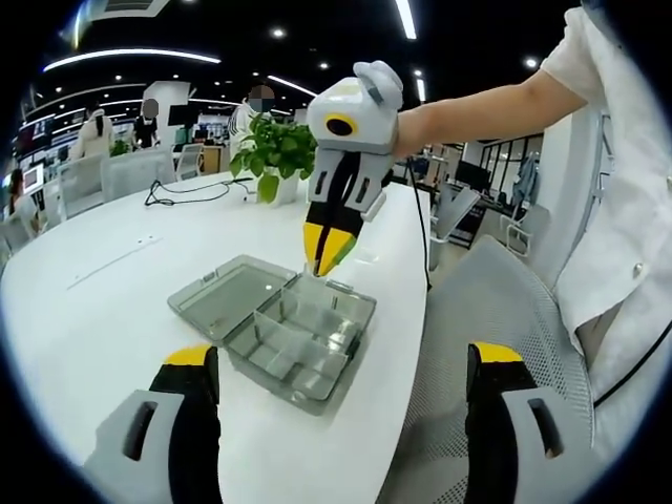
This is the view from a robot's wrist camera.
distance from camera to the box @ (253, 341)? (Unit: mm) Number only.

228

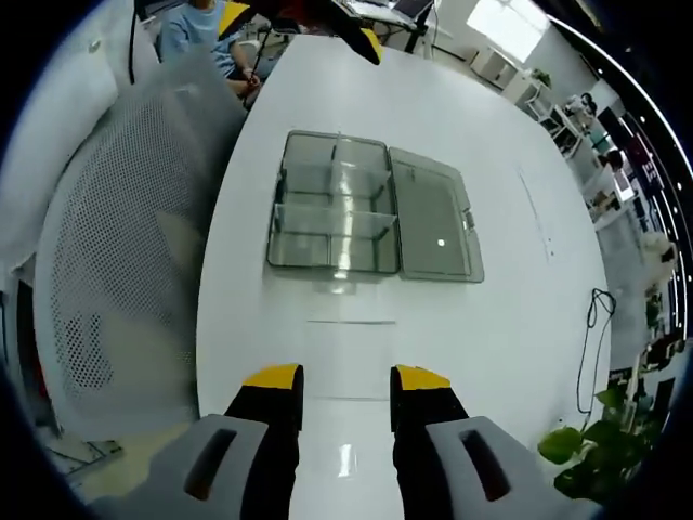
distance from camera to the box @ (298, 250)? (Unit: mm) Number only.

229

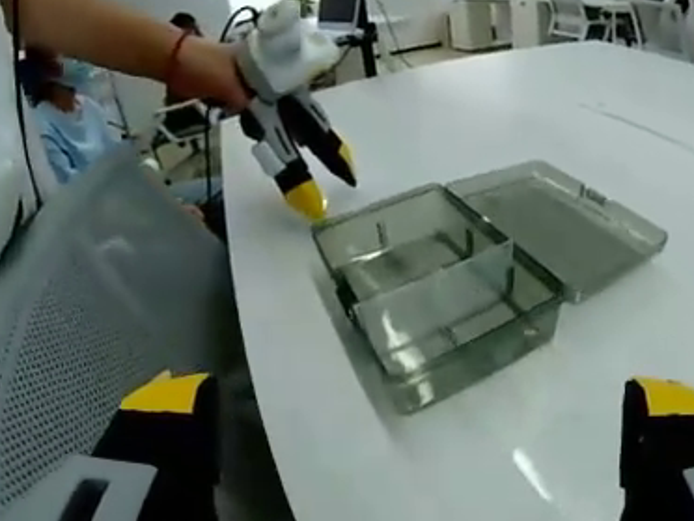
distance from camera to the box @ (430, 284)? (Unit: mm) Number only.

233

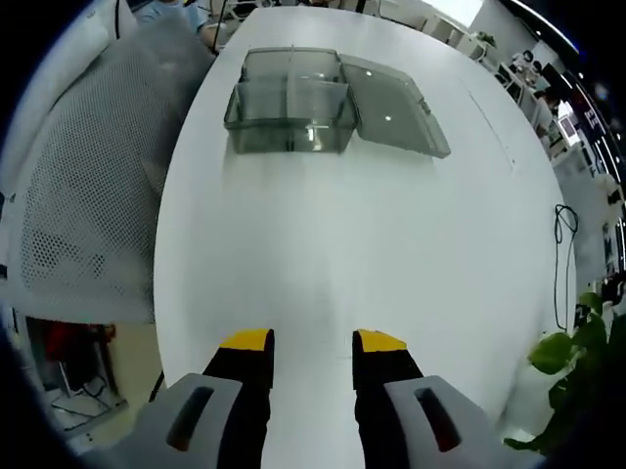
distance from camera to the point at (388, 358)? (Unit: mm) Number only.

73

